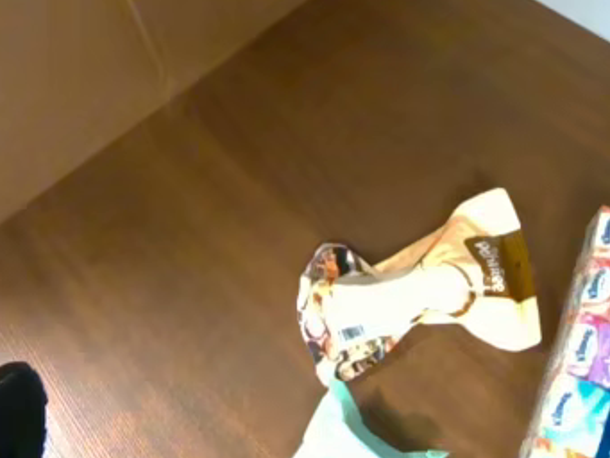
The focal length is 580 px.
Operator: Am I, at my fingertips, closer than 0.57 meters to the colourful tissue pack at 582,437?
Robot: yes
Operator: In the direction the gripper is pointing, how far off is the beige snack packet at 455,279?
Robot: 359 millimeters forward.
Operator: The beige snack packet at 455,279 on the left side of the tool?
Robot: no
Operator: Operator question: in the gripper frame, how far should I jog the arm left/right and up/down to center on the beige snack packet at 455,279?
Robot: 74 millimeters right, 228 millimeters down.
